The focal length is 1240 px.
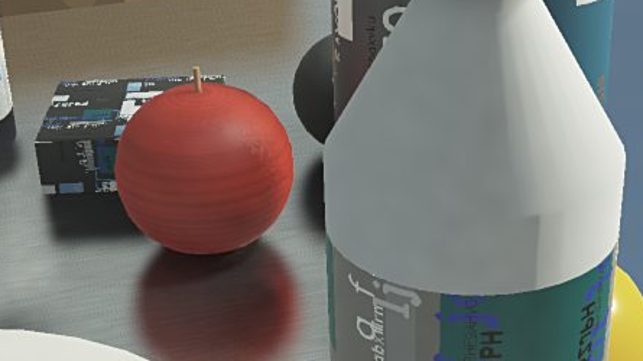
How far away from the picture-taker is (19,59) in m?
0.709

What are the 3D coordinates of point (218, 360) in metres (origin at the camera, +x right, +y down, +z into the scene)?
(-0.036, 0.063, 0.435)

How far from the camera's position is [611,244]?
10.88 inches

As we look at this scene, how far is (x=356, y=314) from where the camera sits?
0.281 meters

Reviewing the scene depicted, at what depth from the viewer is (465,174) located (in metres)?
0.255

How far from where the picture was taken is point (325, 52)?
55.7cm

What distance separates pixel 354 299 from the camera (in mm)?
279

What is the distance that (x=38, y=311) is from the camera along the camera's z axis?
468mm

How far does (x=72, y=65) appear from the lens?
69.8 cm

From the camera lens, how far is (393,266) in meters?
0.266

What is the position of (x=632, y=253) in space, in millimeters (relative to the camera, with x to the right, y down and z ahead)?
(487, 115, 1943)
